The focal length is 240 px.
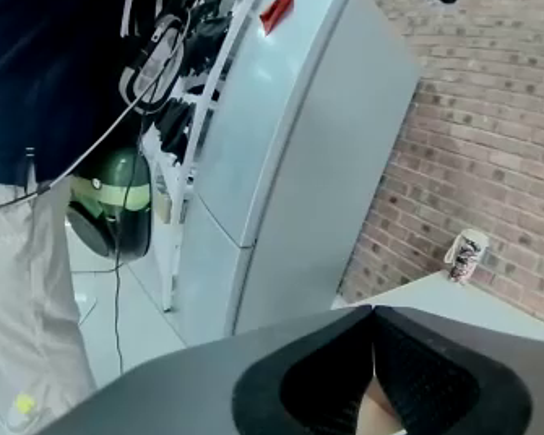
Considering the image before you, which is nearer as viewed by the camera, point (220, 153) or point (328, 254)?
point (220, 153)

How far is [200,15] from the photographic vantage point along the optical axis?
1443 mm

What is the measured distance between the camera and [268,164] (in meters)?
0.618

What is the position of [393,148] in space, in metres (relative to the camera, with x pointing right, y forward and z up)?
(0.500, 0.917, 0.294)

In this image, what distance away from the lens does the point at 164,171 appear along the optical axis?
1.391 meters

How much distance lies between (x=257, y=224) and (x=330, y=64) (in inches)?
18.78

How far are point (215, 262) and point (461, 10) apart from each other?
1.421 m

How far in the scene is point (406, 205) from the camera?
86.1 centimetres

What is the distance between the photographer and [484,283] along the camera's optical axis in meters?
0.596

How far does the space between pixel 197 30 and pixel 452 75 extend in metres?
1.055

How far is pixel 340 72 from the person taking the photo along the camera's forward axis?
23.27 inches

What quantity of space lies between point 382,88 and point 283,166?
438 millimetres

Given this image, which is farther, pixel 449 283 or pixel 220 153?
pixel 220 153

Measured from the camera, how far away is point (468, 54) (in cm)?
62.1

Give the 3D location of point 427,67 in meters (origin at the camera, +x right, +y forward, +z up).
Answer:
(0.619, 0.776, 0.651)

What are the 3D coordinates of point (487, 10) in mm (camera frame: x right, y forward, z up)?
(801, 521, 869)

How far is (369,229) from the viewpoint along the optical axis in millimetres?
1009

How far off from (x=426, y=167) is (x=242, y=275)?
29.70 inches

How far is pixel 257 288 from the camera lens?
79.7cm

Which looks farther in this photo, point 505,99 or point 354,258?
point 354,258

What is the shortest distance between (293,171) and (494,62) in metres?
0.862
